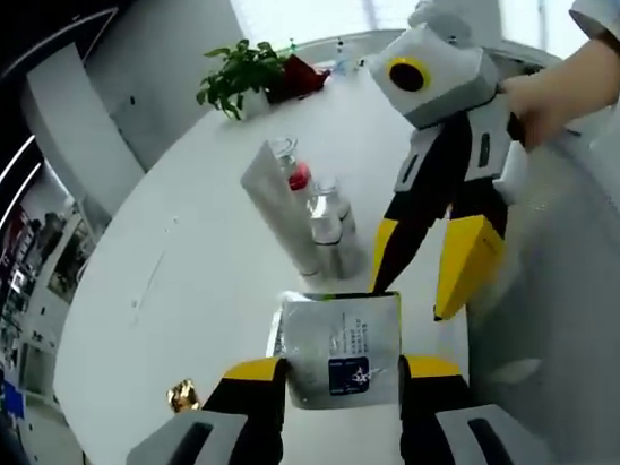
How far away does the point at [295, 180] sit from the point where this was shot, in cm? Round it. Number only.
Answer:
25
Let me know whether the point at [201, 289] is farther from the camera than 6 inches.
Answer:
Yes
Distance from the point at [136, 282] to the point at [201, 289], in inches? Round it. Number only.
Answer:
10
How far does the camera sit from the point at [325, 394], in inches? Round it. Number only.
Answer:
4
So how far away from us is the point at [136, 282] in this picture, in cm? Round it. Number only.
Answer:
45
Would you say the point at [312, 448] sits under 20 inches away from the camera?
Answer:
Yes
